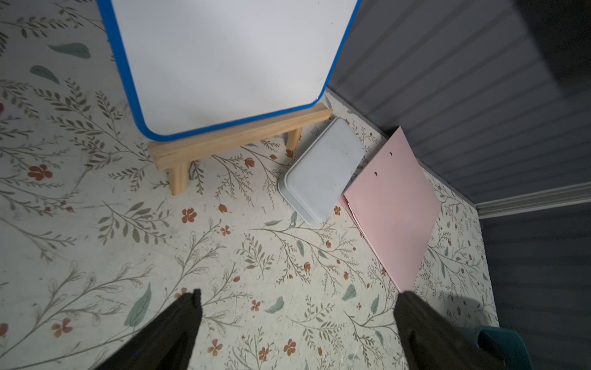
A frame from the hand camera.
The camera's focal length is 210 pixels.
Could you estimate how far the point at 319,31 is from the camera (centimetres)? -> 19.9 centimetres
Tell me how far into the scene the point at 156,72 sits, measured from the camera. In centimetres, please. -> 13.5 centimetres
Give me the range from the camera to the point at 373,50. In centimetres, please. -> 39.9 centimetres
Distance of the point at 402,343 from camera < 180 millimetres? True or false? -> True
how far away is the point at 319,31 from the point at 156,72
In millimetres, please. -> 148 millimetres
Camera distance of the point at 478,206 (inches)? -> 28.7 inches
